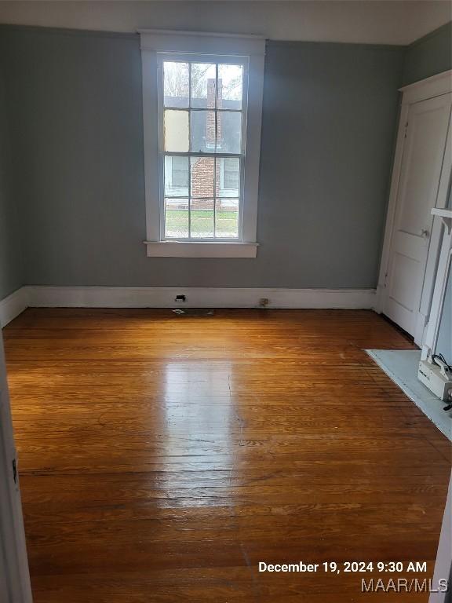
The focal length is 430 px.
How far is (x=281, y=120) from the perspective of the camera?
13.4 ft

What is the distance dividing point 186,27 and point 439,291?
3106 mm

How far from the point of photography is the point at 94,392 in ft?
9.29

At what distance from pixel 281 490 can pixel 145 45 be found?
376 cm

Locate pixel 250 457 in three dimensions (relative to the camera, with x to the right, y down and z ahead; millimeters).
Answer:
(129, 812, 2232)

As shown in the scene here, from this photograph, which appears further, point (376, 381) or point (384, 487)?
point (376, 381)

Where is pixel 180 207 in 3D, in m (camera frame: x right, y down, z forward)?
(-0.46, -0.94, 4.29)

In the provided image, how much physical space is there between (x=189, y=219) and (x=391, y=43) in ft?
8.15

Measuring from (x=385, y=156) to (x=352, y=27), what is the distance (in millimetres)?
1197

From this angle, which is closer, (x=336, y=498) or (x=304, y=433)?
(x=336, y=498)

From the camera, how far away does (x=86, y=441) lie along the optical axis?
91.4 inches

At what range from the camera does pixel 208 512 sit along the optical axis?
187 cm

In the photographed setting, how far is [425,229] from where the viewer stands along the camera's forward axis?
368 cm

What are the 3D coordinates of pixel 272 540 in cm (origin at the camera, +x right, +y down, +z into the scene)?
(19, 97, 174)

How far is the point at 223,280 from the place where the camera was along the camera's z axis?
4.52 meters

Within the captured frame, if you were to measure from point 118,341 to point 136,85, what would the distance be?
2339mm

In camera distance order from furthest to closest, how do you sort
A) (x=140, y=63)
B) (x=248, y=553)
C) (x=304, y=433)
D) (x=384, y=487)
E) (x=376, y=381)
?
(x=140, y=63)
(x=376, y=381)
(x=304, y=433)
(x=384, y=487)
(x=248, y=553)

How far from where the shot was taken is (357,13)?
3.85 meters

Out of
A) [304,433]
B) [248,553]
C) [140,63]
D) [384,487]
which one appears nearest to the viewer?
[248,553]

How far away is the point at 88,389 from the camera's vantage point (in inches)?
113

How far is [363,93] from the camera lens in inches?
161

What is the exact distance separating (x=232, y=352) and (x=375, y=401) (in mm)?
1185

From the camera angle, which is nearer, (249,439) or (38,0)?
(249,439)
